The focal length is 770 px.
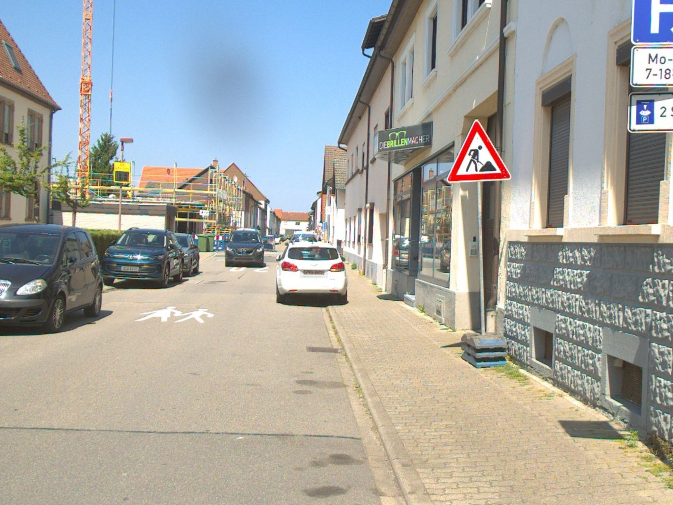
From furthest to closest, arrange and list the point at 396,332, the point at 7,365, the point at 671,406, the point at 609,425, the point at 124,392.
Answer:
the point at 396,332 → the point at 7,365 → the point at 124,392 → the point at 609,425 → the point at 671,406

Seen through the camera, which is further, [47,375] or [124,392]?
[47,375]

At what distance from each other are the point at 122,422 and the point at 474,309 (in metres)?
7.96

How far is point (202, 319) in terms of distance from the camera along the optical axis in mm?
14932

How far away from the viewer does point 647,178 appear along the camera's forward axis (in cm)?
650

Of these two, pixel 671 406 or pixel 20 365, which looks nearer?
pixel 671 406

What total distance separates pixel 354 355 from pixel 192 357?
225 cm

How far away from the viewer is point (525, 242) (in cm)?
937

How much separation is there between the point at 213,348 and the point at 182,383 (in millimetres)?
2846

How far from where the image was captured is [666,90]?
4.57 meters

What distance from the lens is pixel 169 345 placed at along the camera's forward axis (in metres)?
11.2

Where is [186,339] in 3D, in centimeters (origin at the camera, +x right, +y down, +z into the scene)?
(-234, 130, 1212)

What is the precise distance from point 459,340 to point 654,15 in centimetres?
794

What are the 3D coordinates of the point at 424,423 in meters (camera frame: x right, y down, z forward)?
(0.78, 1.42, 6.70)

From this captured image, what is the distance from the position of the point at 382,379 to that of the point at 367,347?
2569 millimetres

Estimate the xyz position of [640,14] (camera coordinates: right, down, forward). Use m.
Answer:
(1.79, -1.34, 4.44)

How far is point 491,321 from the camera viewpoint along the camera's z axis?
407 inches

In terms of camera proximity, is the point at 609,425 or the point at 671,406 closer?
the point at 671,406

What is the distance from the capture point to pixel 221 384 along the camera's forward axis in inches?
328

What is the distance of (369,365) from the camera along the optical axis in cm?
984

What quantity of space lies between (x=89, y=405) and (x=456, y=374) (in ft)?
13.5

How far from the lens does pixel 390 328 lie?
1399cm

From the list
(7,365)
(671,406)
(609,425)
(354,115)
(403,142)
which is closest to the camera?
(671,406)
